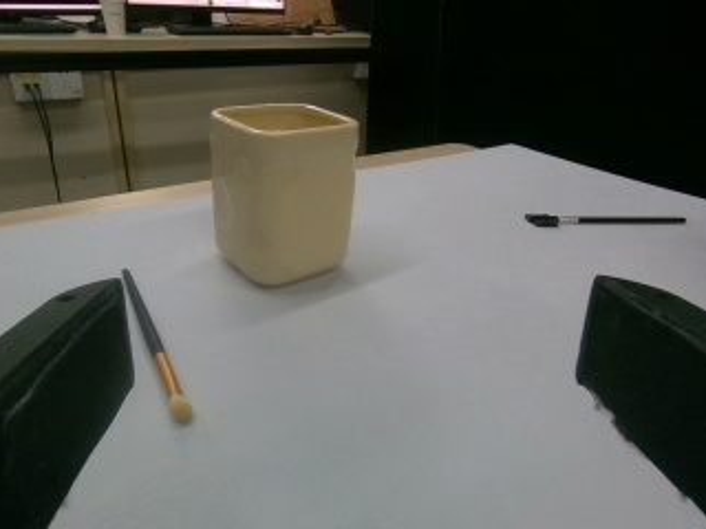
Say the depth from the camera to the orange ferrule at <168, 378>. 0.238 metres
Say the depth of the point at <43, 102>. 1.201 metres
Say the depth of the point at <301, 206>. 0.309 metres
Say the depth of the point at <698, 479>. 0.071 metres
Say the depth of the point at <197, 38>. 1.411 metres
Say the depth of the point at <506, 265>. 0.398 metres
